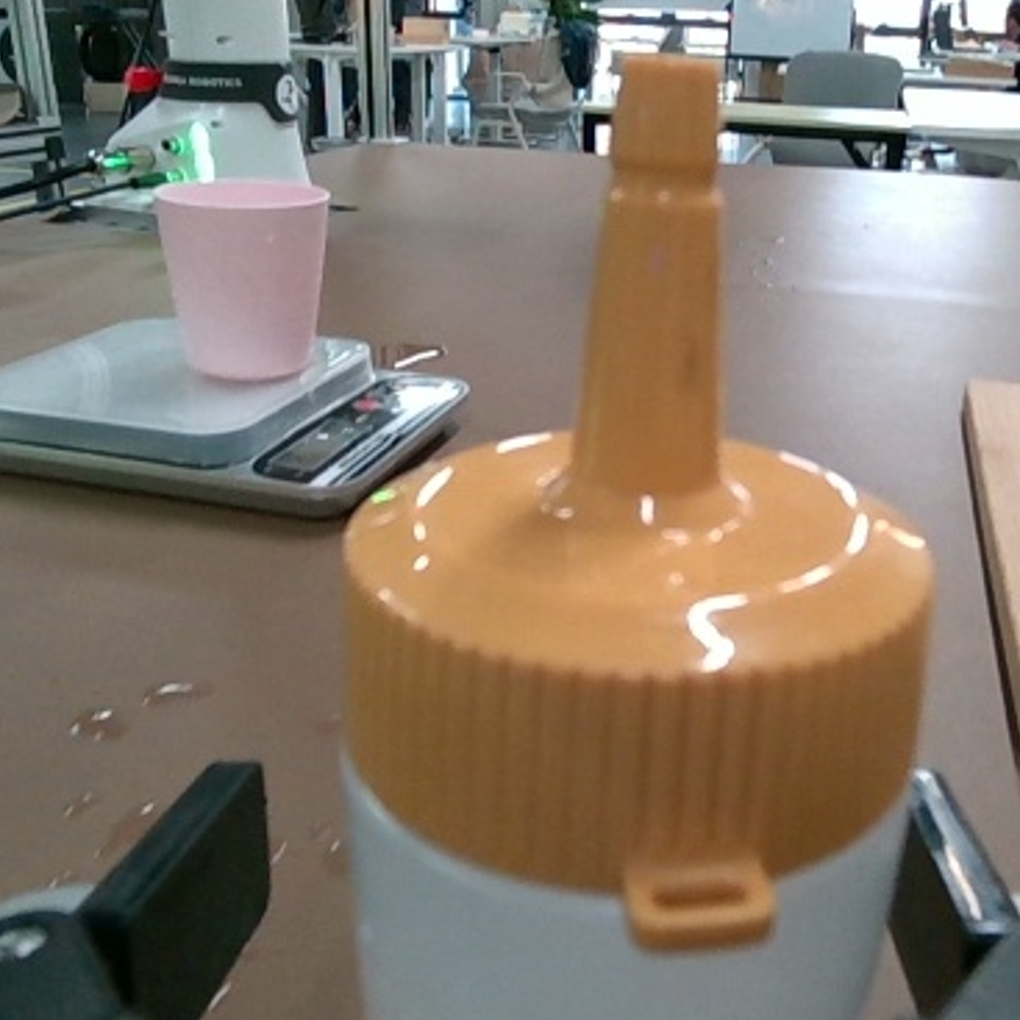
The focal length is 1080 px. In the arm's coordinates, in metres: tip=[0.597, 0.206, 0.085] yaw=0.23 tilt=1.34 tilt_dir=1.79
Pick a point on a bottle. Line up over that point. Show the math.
Bottle: at (640, 671)
Where the gripper would land: below the image
Offset right in the image ≈ 0.007 m
Offset up in the image ≈ -0.066 m, after correcting for the viewing angle (in raw pixels, the point is above the landing spot)
Image right, in the arm's axes = (cos(yaw), sin(yaw)) = (cos(0.23), sin(0.23)) = (0.974, 0.228)
Image up, in the arm's axes = (-sin(yaw), cos(yaw)) = (-0.228, 0.974)
Move = offset right · image right + offset up · image up = 0.007 · (0.974, 0.228) + (-0.066) · (-0.228, 0.974) = (0.022, -0.063) m
Goal = tip + move = (0.597, 0.206) + (0.022, -0.063) = (0.619, 0.143) m
Distance to move = √(0.022² + (-0.063)²) = 0.067 m
Lined up before the move (within 0.02 m)? 0.067 ≥ 0.02, so no
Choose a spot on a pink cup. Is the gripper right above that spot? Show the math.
Pink cup: at (243, 273)
Where the gripper would land: below the image
Offset right in the image ≈ -0.168 m
Offset up in the image ≈ 0.330 m
Image right, in the arm's axes = (cos(yaw), sin(yaw)) = (cos(0.23), sin(0.23)) = (0.974, 0.228)
Image up, in the arm's axes = (-sin(yaw), cos(yaw)) = (-0.228, 0.974)
Move = offset right · image right + offset up · image up = -0.168 · (0.974, 0.228) + 0.330 · (-0.228, 0.974) = (-0.239, 0.283) m
Goal = tip + move = (0.597, 0.206) + (-0.239, 0.283) = (0.358, 0.489) m
Distance to move = √((-0.239)² + 0.283²) = 0.370 m
Lined up (within 0.02 m)? 0.370 ≥ 0.02, so no
